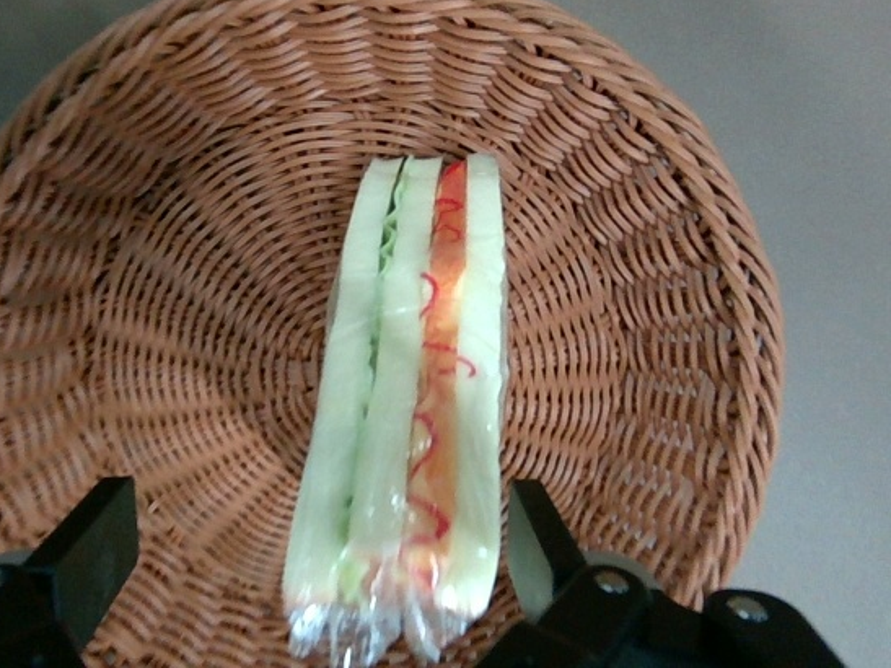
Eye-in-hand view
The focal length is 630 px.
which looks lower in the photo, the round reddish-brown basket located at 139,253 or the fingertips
the fingertips
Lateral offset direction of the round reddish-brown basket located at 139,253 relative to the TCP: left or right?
left
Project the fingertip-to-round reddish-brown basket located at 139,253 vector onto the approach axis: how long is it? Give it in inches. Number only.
3.8
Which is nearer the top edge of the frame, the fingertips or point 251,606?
the fingertips
